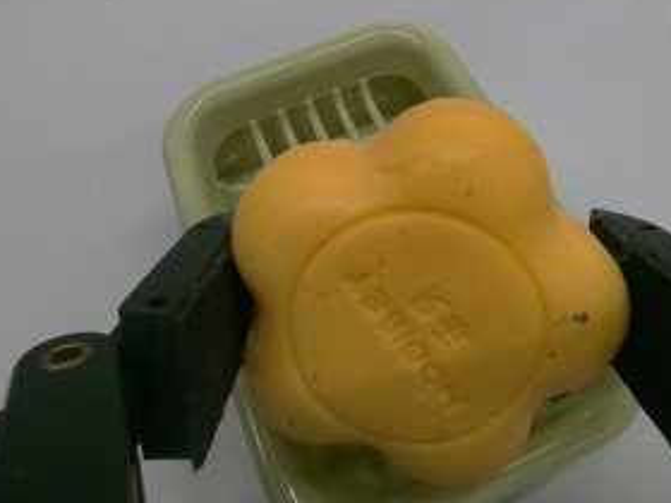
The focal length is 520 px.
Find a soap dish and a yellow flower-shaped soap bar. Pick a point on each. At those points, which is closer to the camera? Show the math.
Soap dish: pixel (331, 92), depth ≈ 15.6 cm
Yellow flower-shaped soap bar: pixel (437, 286), depth ≈ 7.1 cm
Comparison: 7.1 < 15.6
Answer: yellow flower-shaped soap bar
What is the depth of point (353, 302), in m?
0.073
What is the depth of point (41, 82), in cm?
19.2
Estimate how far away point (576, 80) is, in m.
0.179
